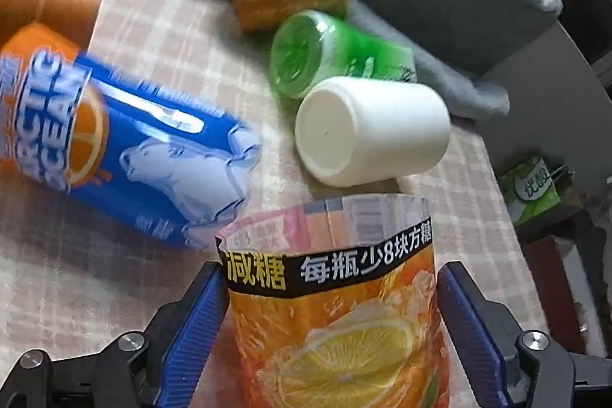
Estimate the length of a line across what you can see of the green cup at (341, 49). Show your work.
Actual size ≈ 9.7 cm
Endpoints: (268, 61), (387, 42)
Size in the image = √((387 − 268)² + (61 − 42)²) = 121 px
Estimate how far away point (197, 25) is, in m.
0.264
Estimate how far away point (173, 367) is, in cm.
7.0
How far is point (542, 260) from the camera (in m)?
0.651
